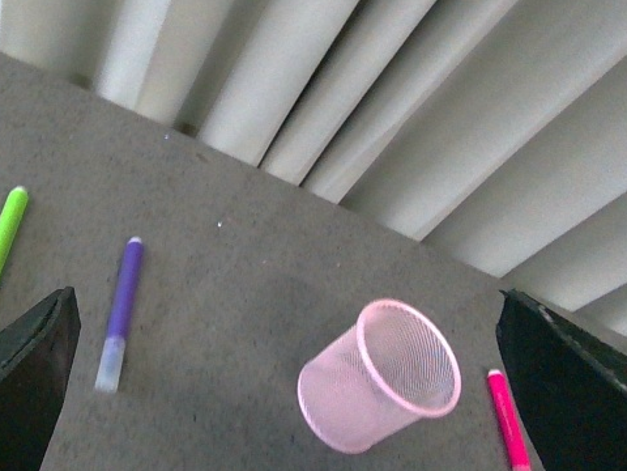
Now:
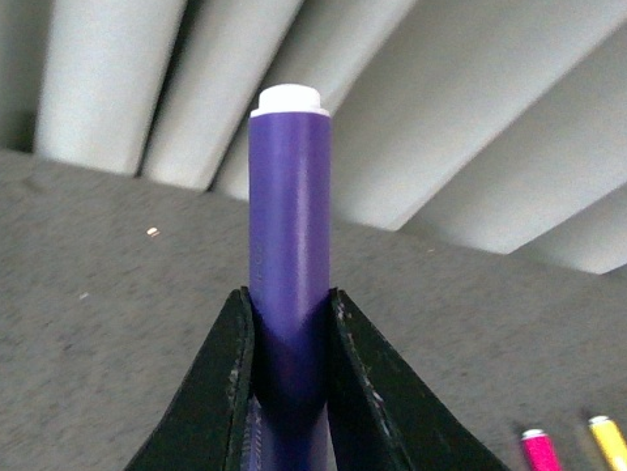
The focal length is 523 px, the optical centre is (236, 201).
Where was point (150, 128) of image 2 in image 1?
[272, 141]
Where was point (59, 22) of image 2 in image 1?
[242, 69]
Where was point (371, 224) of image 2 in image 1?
[402, 232]
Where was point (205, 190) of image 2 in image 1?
[299, 185]
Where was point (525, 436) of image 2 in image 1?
[489, 374]
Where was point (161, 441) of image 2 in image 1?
on the gripper
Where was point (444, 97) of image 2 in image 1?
[456, 148]
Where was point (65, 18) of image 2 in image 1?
[247, 68]
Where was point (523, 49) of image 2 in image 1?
[503, 122]
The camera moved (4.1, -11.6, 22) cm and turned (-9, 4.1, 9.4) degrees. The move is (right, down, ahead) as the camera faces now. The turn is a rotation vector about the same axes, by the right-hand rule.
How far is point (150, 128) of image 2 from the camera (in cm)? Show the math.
Same point in image 1: (272, 141)
Lens distortion: small
Corrected for the turn = (272, 141) rotated by (9, -4.1, -9.4) degrees = (218, 54)
Disparity in y = 54 - 128 = -74 px
Pixels from centre = 54 - 201 = -147 px
Depth = (focal length * move down - pixels from centre * move ahead) / disparity = (523 * (-11.6) - (-147) * 22) / (-74) = (-6066.8 - (-3234)) / (-74) = -2832.8 / (-74) = 38.3 cm
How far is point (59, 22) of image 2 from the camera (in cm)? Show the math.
Same point in image 1: (242, 69)
Lens distortion: small
Corrected for the turn = (242, 69) rotated by (9, -4.1, -9.4) degrees = (174, -19)
Disparity in x = 174 - 59 = 115 px
Pixels from centre = 174 - 236 = -62 px
Depth = (focal length * move right - pixels from centre * move ahead) / disparity = (523 * 4.1 - (-62) * 22) / 115 = (2144.3 - (-1364)) / 115 = 3508.3 / 115 = 30.5 cm
